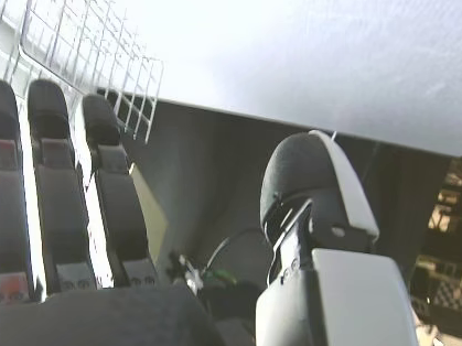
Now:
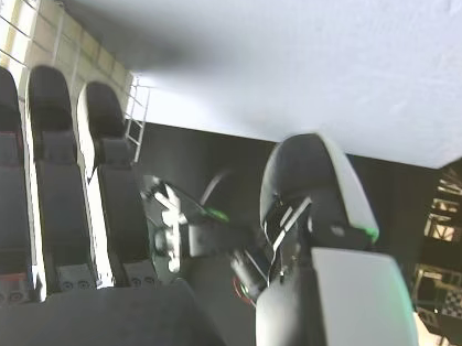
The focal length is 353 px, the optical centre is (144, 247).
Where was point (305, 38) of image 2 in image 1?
[347, 5]
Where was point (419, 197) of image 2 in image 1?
[427, 189]
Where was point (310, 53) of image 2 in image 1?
[349, 24]
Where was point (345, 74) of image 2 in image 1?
[383, 50]
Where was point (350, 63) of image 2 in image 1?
[391, 37]
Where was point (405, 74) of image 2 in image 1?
[450, 51]
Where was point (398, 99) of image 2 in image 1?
[436, 80]
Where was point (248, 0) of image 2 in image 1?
out of view
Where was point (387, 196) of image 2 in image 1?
[394, 185]
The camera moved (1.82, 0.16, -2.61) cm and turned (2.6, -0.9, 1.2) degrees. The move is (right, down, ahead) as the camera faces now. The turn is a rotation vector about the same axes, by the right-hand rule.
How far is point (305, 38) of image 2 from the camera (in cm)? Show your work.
Same point in image 1: (347, 5)
Lens distortion: too large to triangulate
Depth ≈ 27.8 cm
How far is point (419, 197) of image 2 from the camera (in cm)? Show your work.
Same point in image 1: (427, 189)
Lens distortion: too large to triangulate
Depth ≈ 102.6 cm
